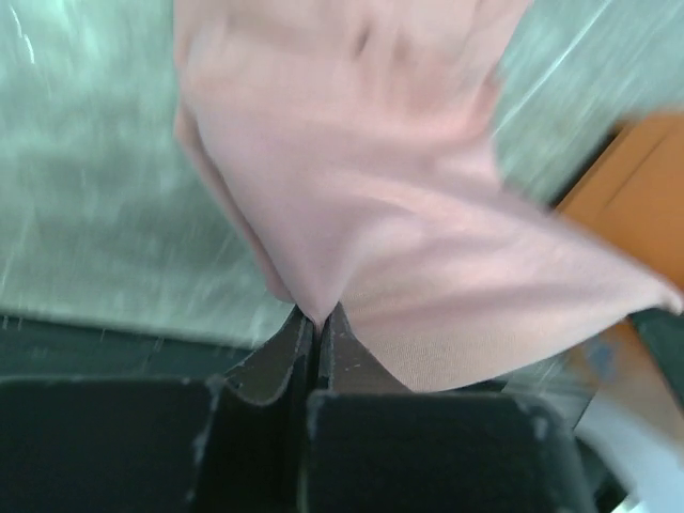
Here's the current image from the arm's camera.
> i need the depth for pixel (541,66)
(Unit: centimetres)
35.6 centimetres
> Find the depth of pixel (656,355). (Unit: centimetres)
22.3 centimetres
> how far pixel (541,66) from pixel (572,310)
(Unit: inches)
9.8 inches
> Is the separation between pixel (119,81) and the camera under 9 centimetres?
no
